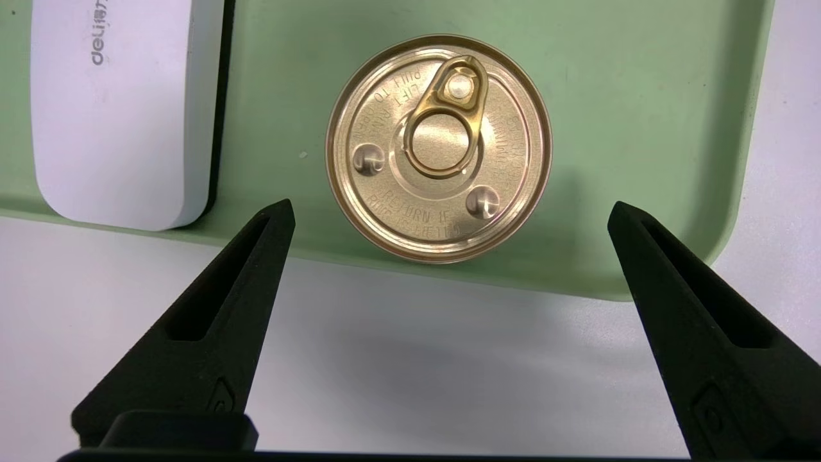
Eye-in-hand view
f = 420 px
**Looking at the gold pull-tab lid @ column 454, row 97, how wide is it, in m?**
0.019 m

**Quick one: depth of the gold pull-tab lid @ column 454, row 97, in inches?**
4.6 in

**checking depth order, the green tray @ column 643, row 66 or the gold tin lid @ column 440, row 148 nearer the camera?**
the gold tin lid

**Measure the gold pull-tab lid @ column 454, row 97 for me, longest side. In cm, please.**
3.4 cm

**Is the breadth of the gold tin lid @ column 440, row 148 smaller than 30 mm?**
no

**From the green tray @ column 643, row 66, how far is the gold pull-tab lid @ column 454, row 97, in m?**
0.077 m

